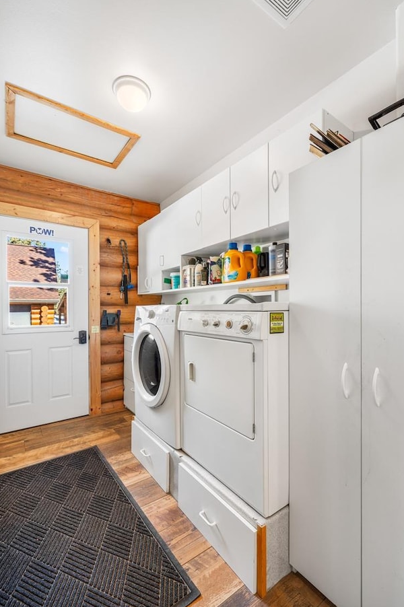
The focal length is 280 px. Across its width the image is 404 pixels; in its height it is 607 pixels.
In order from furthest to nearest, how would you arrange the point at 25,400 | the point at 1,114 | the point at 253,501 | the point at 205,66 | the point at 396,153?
the point at 25,400 > the point at 1,114 > the point at 205,66 > the point at 253,501 > the point at 396,153

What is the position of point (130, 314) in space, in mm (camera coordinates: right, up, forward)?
(-894, -141, 3429)

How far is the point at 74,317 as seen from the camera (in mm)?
3056

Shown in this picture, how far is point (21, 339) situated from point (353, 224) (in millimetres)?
3015

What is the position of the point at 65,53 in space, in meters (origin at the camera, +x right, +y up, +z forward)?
(-0.75, 1.37, 1.53)

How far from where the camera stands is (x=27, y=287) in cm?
279

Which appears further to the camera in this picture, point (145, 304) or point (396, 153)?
point (145, 304)

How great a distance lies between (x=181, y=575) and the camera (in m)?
1.22

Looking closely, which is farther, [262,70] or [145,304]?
[145,304]

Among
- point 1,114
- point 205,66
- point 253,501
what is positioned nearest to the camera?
point 253,501

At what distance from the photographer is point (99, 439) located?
2.55 m

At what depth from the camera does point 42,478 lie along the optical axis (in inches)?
77.6

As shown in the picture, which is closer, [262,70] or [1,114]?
[262,70]

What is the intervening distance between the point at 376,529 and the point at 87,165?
3.26m

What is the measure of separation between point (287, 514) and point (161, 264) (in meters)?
2.33

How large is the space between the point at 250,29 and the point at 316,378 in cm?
173

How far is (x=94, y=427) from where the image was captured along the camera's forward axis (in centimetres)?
280

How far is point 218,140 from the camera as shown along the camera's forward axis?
7.56 ft

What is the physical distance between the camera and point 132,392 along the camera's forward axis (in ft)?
10.1

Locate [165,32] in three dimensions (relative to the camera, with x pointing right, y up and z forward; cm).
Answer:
(-18, 138, 141)

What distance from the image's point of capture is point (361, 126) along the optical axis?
1577 millimetres

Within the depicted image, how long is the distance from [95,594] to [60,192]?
3.24 meters

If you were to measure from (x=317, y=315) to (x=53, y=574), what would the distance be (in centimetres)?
166
